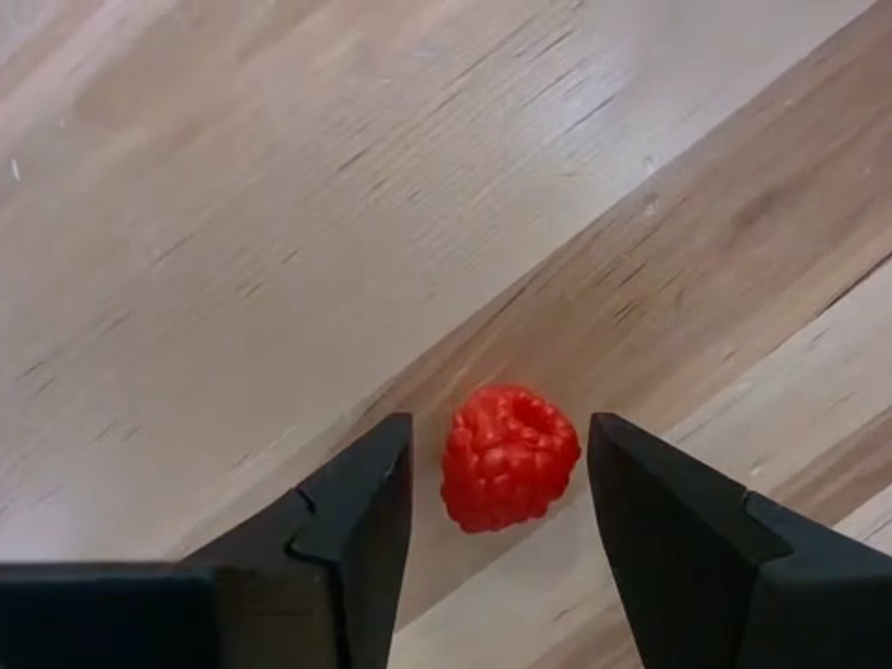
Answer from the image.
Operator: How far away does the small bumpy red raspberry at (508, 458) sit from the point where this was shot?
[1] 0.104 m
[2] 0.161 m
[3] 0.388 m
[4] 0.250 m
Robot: 1
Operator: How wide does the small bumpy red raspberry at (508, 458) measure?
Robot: 0.025 m
